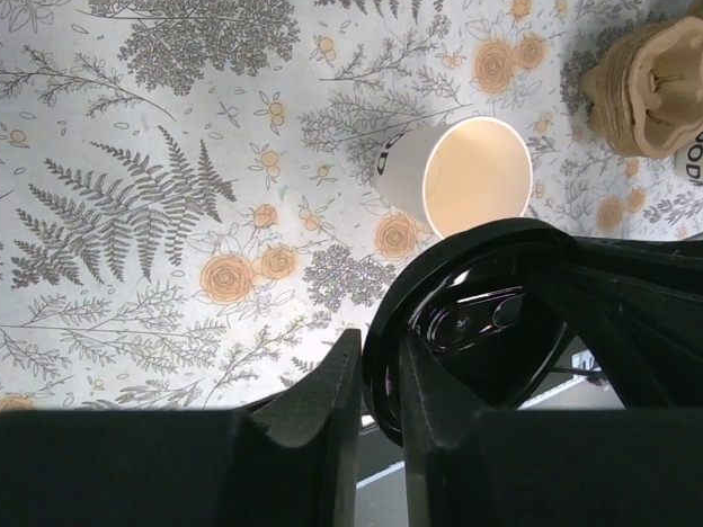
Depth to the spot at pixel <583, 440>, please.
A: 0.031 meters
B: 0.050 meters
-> A
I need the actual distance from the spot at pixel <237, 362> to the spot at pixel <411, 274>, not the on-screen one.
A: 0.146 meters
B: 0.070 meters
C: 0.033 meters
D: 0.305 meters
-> D
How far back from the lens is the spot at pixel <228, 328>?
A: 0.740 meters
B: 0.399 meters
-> B
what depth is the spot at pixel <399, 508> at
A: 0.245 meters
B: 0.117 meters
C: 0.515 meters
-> C
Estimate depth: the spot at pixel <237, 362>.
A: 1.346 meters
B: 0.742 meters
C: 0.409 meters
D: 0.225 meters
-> C
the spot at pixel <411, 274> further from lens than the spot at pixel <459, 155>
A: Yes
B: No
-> B
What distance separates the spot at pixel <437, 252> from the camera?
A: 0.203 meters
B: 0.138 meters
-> B
